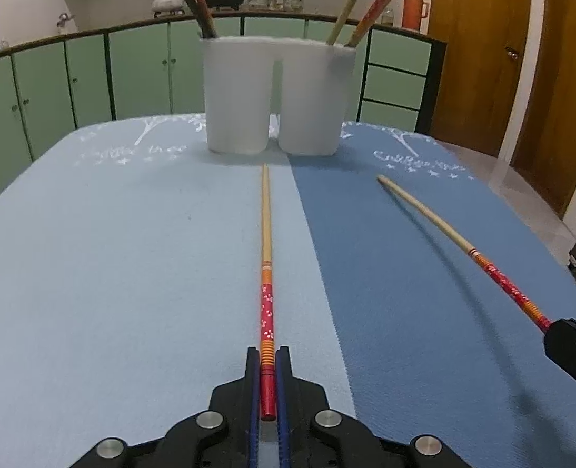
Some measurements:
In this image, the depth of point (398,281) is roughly 18.9 cm.
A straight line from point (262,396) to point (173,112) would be 219.7 cm long.
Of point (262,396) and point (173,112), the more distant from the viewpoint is point (173,112).
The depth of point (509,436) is 10.5 cm.
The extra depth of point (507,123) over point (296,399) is 214.3 cm.
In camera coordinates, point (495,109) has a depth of 218.7 cm.
